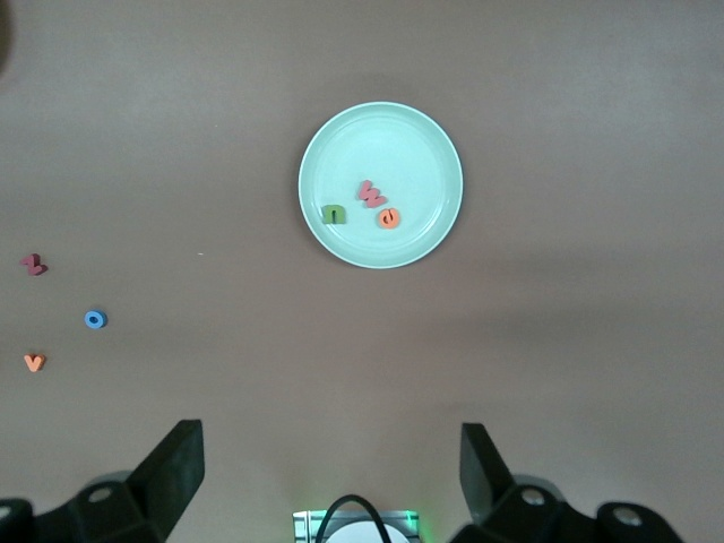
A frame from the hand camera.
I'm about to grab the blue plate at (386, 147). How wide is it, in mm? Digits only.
197
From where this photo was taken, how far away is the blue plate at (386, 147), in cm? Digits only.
53.4
